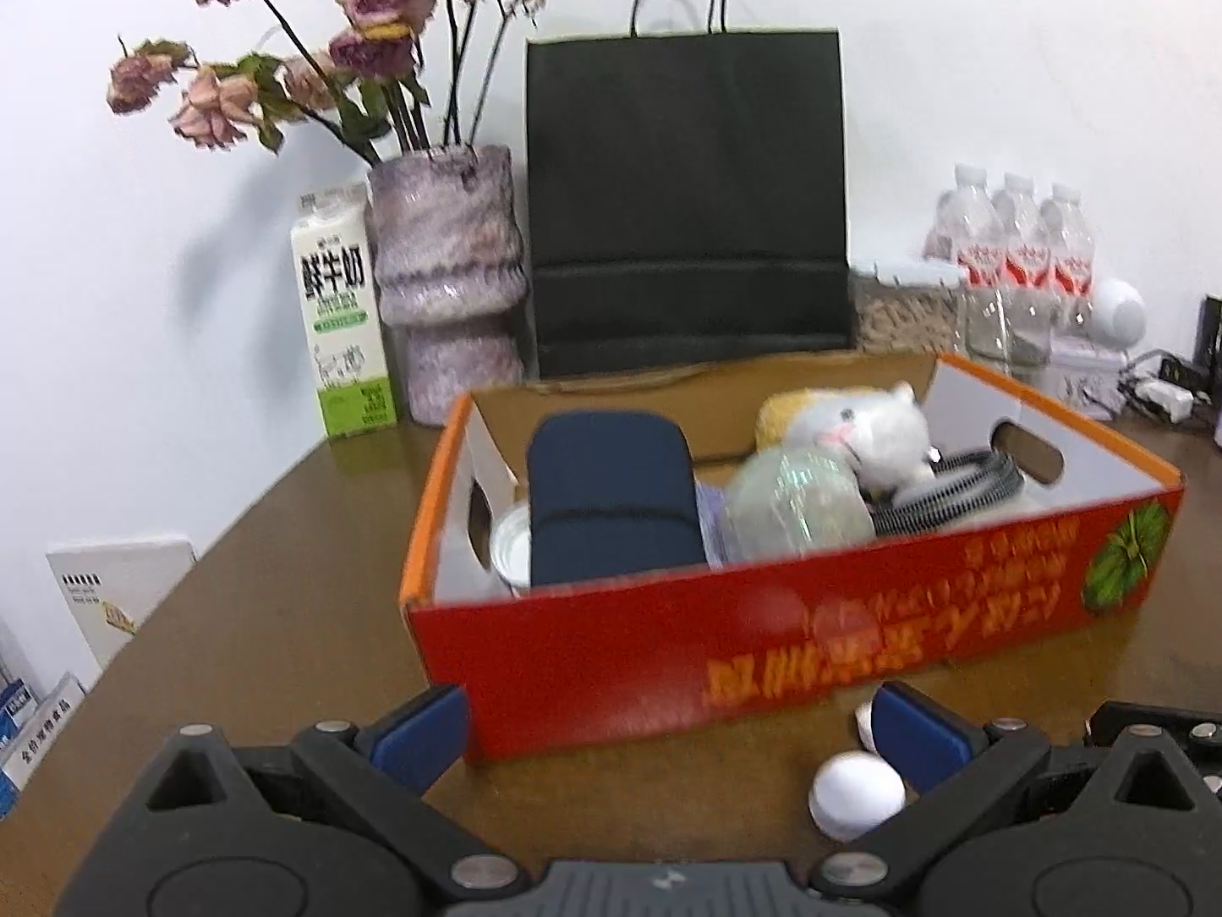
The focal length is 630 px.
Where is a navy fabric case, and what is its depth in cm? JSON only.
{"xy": [613, 482], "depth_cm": 25.6}
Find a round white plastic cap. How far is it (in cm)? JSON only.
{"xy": [857, 792], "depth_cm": 17.5}
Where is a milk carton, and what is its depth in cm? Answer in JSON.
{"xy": [331, 245], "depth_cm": 45.3}
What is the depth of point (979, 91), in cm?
47.1
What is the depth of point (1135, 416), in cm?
50.7
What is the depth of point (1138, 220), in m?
0.52
